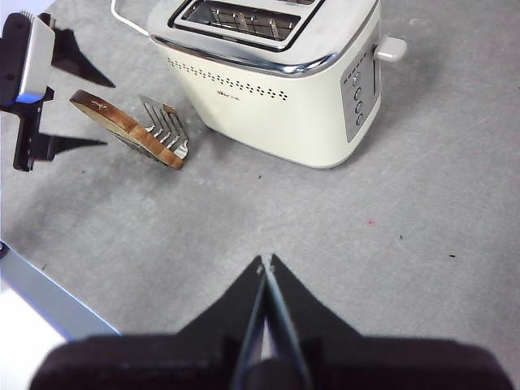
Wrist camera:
Pointing the fingers straight at the toaster at column 280, row 75 calls for a shift of 1.3 cm to the right and 5.2 cm up.
Getting the TCP in line with the button at column 356, row 79 takes 9.0 cm to the right and 4.6 cm up.
Ignoring sideways offset, the toaster at column 280, row 75 is ahead of the fingertips along the tool axis by 24.6 cm.
